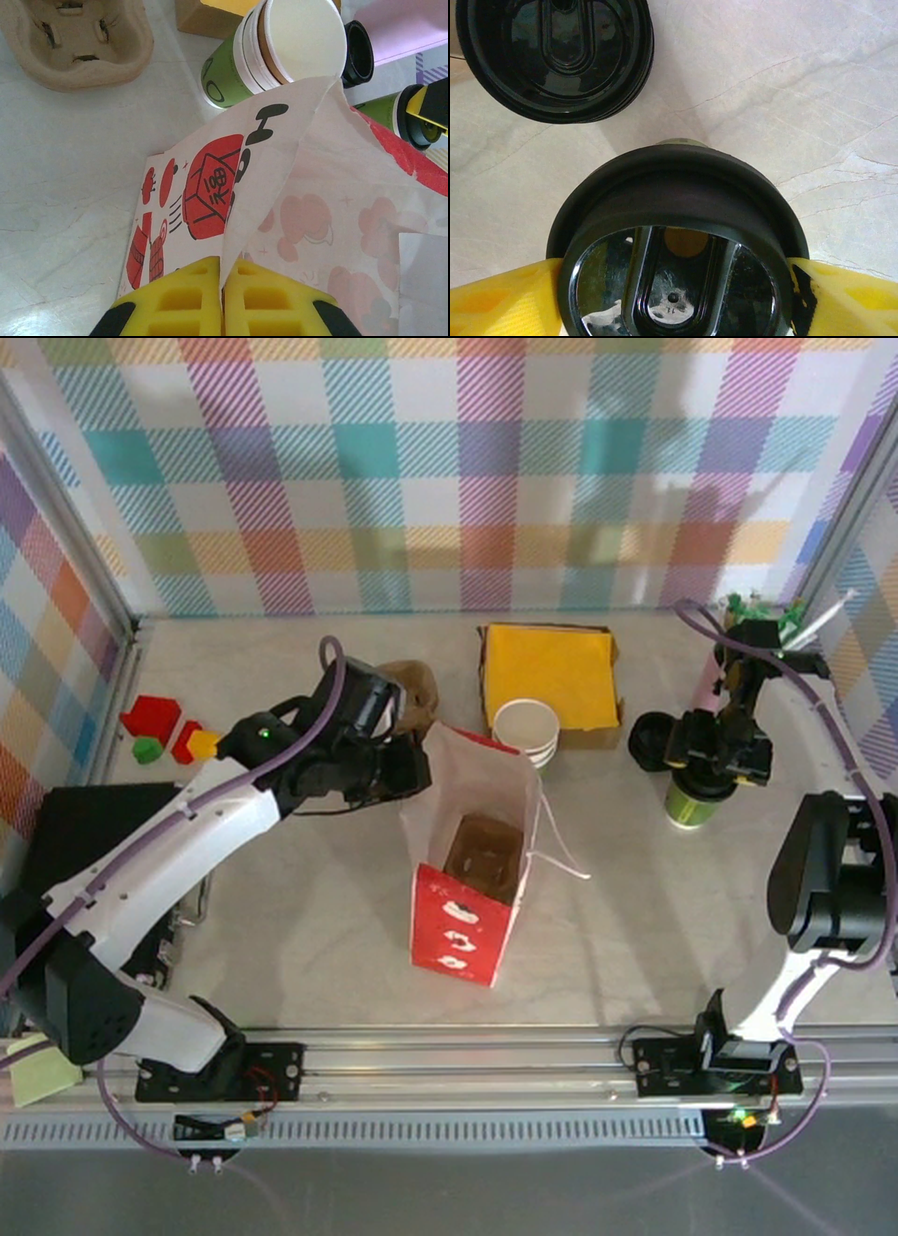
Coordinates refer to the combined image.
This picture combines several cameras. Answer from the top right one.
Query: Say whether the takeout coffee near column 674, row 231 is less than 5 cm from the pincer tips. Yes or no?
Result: yes
